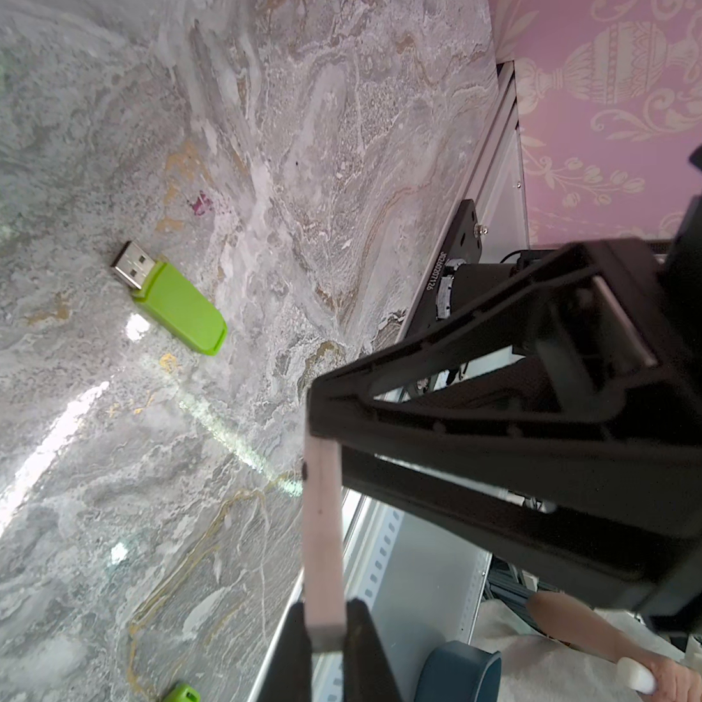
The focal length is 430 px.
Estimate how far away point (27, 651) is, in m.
0.15
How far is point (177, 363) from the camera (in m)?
0.18
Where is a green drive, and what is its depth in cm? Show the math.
Position in the image: (174, 306)
Opposite edges: (119, 252), (221, 345)
Apparent size = sqrt((221 - 119)^2 + (345 - 252)^2) = 138 px
Physical size ≈ 5.4 cm
Distance = focal length * physical size / apparent size = 430 * 5.4 / 138 = 16.8 cm
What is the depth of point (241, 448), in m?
0.22
